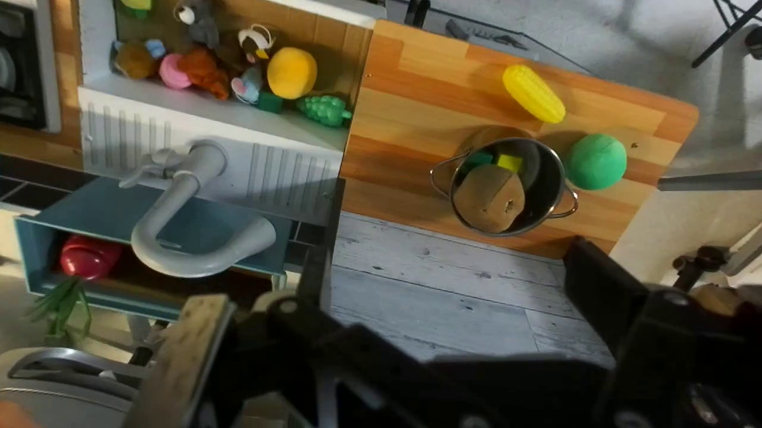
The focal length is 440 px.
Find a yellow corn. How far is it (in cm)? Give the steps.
Position in the image: (533, 93)
Edges: (505, 66), (560, 121)
Span in pixels = sqrt((560 - 505)^2 + (121 - 66)^2) = 78 px
Real span ≈ 8.9 cm
Depth = focal length * real span / span in pixels = 440 * 8.9 / 78 = 50.2 cm
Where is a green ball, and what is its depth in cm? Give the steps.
Position in the image: (597, 161)
Edges: (588, 134), (602, 189)
Span in pixels = sqrt((602 - 588)^2 + (189 - 134)^2) = 57 px
Real span ≈ 6.9 cm
Depth = focal length * real span / span in pixels = 440 * 6.9 / 57 = 53.3 cm
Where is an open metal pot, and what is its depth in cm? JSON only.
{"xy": [539, 204], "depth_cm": 53.4}
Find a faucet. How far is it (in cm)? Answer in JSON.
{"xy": [202, 262], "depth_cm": 39.1}
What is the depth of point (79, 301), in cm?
47.7
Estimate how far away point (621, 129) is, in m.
0.54
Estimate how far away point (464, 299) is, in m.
0.53
